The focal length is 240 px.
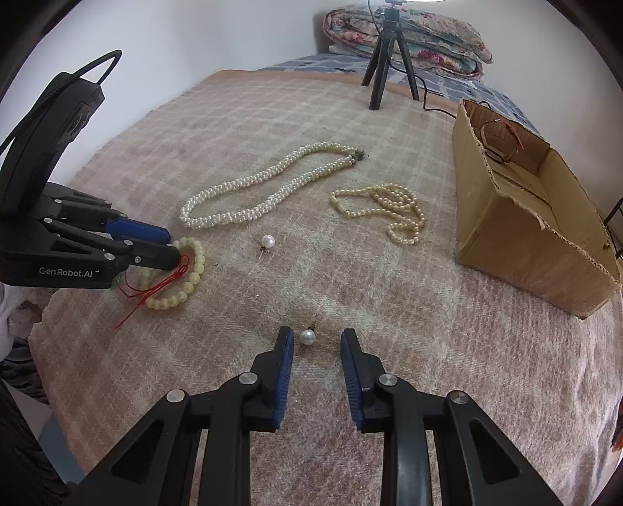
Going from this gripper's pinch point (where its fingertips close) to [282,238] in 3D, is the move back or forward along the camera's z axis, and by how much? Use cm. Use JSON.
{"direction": "forward", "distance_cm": 3.1}

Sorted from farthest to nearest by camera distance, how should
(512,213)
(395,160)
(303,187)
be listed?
(395,160), (303,187), (512,213)

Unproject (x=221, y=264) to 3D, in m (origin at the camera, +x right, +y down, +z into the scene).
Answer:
(-0.061, -0.004, 0.151)

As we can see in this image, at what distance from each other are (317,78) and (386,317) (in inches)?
20.18

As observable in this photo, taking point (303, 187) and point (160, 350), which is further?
point (303, 187)

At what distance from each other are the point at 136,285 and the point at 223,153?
166 mm

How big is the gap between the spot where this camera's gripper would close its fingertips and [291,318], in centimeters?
1.7

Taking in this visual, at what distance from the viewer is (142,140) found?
28.1 centimetres

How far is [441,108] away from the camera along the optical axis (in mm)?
321

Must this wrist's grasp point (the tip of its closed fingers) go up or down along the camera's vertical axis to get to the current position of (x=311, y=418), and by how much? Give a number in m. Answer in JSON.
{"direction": "down", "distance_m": 0.037}

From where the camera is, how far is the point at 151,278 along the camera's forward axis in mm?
149

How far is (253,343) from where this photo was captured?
12.5 centimetres

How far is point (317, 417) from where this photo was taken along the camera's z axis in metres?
0.104

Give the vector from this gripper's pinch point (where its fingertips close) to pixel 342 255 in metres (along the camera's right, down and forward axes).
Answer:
(0.017, -0.046, 0.023)

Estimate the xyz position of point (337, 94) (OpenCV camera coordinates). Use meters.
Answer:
(0.040, -0.298, 0.325)

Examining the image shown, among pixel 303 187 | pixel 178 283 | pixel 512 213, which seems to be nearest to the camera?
pixel 512 213

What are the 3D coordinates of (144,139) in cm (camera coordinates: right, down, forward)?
(-28.2, -22.0, 28.2)

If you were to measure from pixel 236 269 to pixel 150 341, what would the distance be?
77mm

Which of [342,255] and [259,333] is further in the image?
[342,255]

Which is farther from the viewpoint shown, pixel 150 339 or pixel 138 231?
pixel 138 231

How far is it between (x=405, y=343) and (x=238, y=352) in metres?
0.092

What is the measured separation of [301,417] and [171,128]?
1.379 ft

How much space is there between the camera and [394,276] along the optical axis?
5.66 inches

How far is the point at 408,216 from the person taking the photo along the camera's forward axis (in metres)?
0.169

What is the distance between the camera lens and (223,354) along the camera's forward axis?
12.2 centimetres

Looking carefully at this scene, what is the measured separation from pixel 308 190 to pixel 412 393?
0.162 m

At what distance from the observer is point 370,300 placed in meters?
0.137
